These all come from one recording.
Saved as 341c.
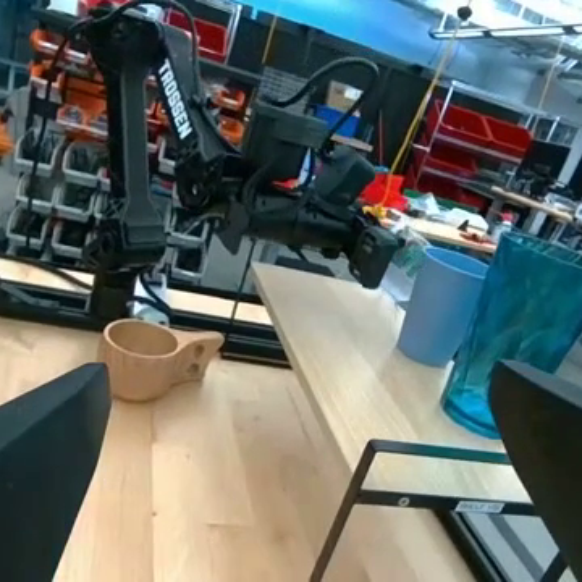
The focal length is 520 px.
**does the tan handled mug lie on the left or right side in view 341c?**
Left

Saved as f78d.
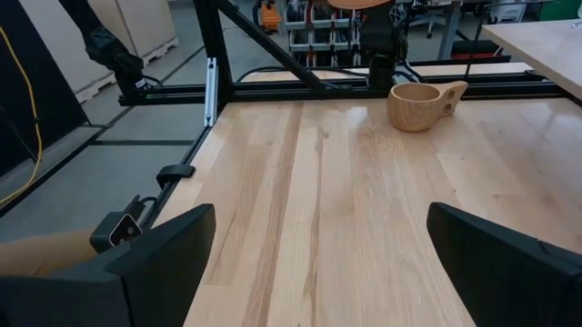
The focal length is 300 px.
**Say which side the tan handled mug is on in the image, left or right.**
Right

